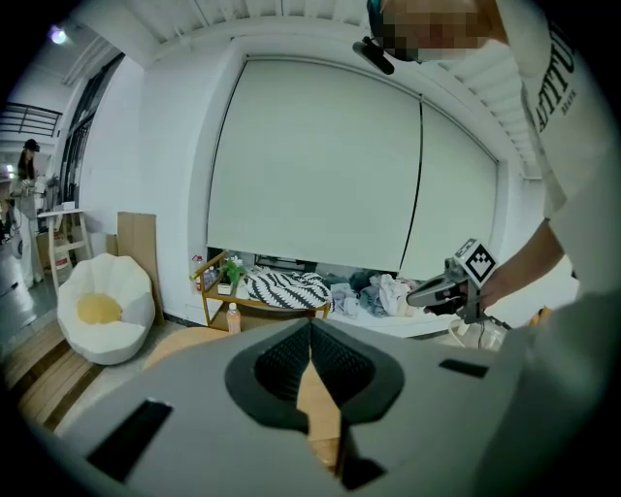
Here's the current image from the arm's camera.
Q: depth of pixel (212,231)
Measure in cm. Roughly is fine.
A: 108 centimetres
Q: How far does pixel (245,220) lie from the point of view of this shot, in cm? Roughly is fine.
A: 108 centimetres
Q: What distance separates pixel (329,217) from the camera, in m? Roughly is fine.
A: 1.13 metres
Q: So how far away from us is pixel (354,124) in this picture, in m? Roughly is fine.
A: 0.97 metres
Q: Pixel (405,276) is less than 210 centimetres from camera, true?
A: yes
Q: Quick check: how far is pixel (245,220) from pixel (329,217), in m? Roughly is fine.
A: 0.66 metres
